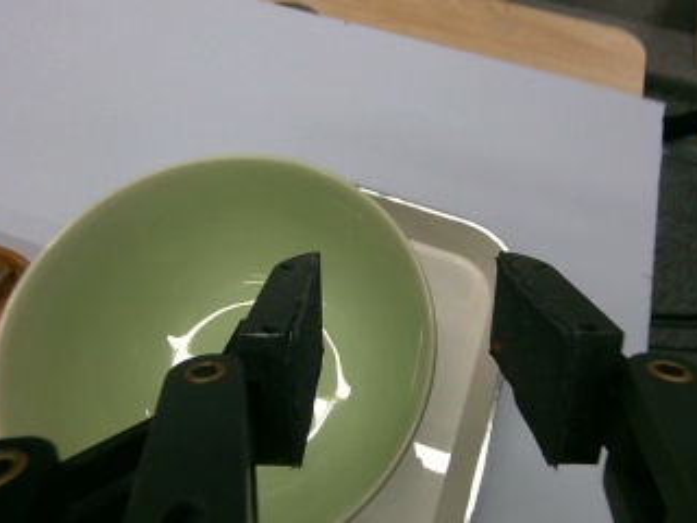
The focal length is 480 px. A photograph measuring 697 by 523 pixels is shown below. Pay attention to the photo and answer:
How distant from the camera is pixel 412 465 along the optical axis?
173 mm

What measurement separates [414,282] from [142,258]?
96 mm

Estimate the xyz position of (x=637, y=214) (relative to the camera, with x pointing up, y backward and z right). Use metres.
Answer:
(0.023, -0.228, 0.144)

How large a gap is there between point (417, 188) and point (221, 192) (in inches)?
4.19

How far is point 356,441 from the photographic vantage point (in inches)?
6.12

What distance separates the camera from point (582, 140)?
0.826 feet

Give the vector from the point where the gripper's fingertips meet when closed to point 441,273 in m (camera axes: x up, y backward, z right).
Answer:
(0.001, -0.100, 0.028)

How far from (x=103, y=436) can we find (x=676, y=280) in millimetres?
1035

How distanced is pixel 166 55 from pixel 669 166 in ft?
3.668

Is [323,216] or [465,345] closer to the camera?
[323,216]

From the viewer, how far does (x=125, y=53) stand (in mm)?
289

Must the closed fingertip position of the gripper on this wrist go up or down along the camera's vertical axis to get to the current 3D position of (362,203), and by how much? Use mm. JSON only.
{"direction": "up", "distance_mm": 25}

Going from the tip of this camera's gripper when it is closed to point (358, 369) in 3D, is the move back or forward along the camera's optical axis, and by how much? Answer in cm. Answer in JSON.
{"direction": "forward", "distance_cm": 6.1}

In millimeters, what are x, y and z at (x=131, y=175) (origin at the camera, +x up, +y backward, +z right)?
(43, -242, -109)

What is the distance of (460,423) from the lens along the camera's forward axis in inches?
7.07

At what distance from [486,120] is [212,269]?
0.558 ft

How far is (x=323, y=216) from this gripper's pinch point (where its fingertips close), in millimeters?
61

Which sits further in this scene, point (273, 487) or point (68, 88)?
point (68, 88)

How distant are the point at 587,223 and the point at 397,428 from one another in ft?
0.512

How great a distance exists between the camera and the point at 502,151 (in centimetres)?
24.8

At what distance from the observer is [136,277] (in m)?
0.168

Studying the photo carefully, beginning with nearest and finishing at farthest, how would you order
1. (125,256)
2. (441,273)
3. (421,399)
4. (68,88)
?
(421,399)
(125,256)
(441,273)
(68,88)

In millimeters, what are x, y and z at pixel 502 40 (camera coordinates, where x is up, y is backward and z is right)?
(155, -324, 107)

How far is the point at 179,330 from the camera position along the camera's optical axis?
18.6cm

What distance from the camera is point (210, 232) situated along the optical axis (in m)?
0.175

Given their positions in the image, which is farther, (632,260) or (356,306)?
(632,260)

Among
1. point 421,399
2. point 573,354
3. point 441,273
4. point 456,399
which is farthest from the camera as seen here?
point 441,273
